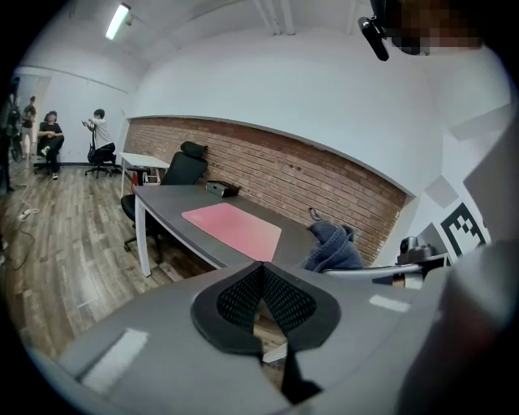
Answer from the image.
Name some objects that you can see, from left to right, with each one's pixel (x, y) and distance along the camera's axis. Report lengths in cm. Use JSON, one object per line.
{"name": "black office chair", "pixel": [187, 165], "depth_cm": 119.1}
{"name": "black box", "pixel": [222, 189], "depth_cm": 95.9}
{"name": "pink desk mat", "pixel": [255, 237], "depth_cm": 57.0}
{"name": "blue denim cloth", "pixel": [335, 248], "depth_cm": 12.0}

